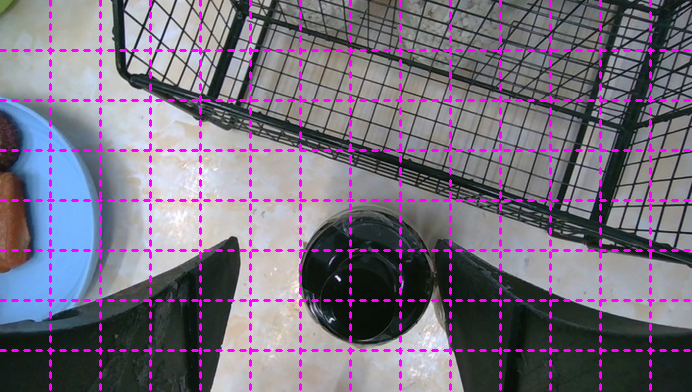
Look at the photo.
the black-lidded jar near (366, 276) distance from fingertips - 37 millimetres.
